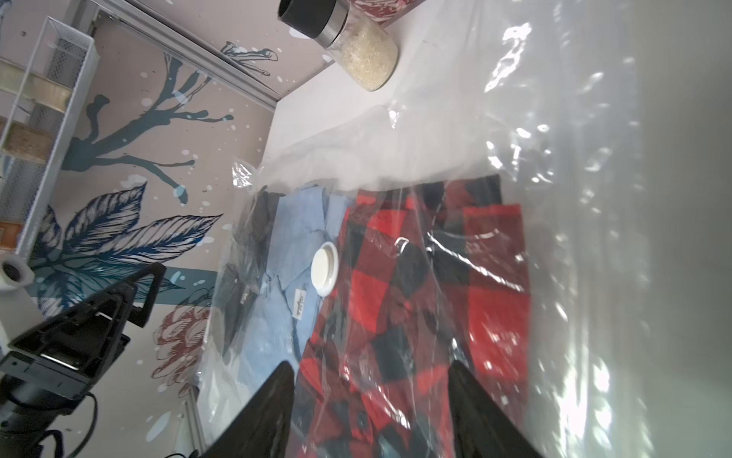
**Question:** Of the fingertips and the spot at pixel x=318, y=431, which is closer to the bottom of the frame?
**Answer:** The spot at pixel x=318, y=431.

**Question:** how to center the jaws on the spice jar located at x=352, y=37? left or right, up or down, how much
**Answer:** Left: 1.7 cm, then up: 13.5 cm.

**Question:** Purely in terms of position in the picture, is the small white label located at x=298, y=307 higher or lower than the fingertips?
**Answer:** Higher.

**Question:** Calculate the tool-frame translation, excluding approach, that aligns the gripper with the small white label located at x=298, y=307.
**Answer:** Left: 8.1 cm, then down: 12.7 cm.

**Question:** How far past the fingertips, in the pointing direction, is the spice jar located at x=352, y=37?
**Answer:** About 27.2 cm.

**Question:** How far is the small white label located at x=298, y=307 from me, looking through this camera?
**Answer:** About 30.3 cm.

